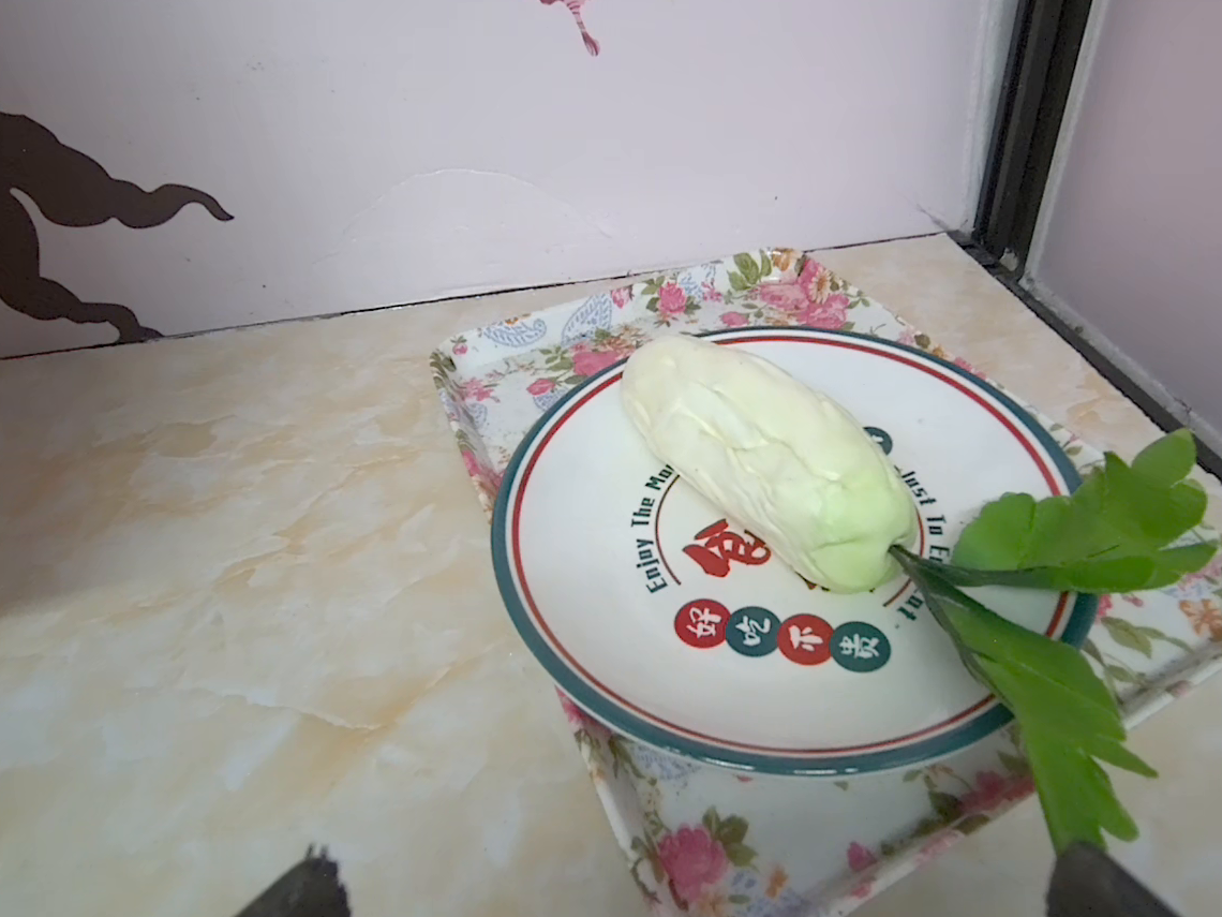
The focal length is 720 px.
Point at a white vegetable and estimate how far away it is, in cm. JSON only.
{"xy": [755, 455], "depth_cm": 24.2}
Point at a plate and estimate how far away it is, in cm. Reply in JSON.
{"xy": [575, 591], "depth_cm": 24.0}
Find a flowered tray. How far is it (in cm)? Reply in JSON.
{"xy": [765, 844], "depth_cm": 18.9}
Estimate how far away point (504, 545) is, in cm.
24.4
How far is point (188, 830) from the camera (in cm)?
20.0
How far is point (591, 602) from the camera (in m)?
0.24
